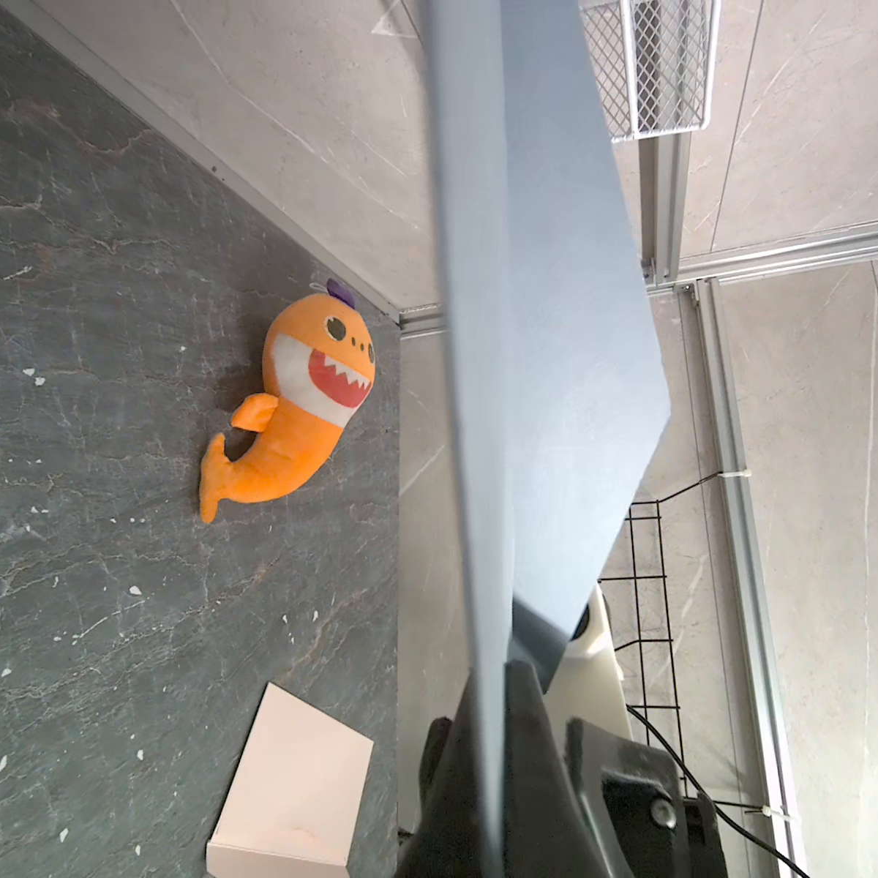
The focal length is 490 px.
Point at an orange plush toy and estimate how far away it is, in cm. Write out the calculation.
Pixel: (319, 352)
Edge pixels: (245, 502), (353, 295)
Span in pixels = sqrt((353 - 245)^2 + (502 - 295)^2) = 233 px
Actual span: about 21.7 cm
Distance = focal length * actual span / span in pixels = 490 * 21.7 / 233 = 45.6 cm
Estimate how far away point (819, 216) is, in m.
0.633
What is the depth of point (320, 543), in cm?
55.6
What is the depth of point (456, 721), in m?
0.078
